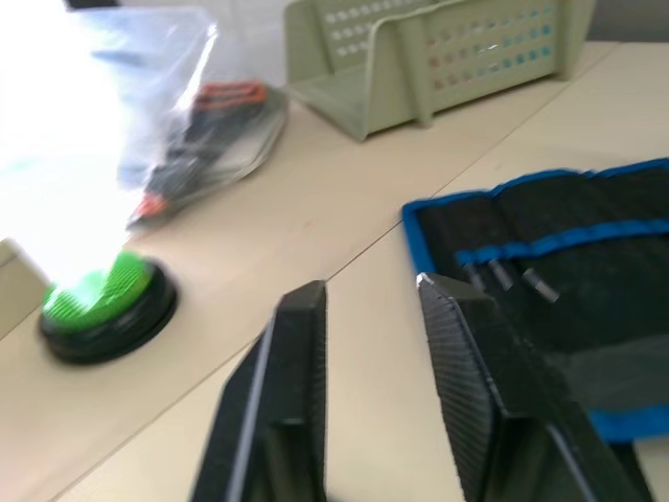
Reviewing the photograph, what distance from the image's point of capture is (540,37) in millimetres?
435

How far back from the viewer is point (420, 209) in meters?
0.321

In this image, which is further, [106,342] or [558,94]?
[558,94]

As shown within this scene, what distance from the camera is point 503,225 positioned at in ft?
0.944

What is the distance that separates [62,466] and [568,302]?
0.906 ft

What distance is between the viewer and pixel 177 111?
34.6 cm

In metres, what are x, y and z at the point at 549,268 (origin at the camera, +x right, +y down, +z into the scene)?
(0.128, 0.010, 0.242)

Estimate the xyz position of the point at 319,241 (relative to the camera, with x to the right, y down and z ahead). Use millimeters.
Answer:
(-12, -8, 334)

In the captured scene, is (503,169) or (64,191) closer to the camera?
(64,191)

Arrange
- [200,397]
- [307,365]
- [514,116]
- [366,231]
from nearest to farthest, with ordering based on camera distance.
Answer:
1. [307,365]
2. [200,397]
3. [366,231]
4. [514,116]

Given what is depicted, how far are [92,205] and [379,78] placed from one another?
267mm

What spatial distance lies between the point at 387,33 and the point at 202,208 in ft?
0.798

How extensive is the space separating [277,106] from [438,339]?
427 millimetres

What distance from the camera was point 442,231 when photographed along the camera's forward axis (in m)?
0.293

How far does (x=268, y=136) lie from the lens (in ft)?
1.438

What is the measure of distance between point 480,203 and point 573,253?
0.083 m

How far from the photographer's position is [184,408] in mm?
222

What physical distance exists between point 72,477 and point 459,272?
0.234 m

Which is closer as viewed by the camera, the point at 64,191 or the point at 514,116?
the point at 64,191

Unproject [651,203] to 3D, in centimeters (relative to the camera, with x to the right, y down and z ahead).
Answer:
(21.0, -3.1, 26.8)

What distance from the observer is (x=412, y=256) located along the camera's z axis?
0.278 m

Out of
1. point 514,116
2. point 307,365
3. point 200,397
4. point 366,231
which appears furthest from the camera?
point 514,116

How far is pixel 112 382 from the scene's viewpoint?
0.243 m
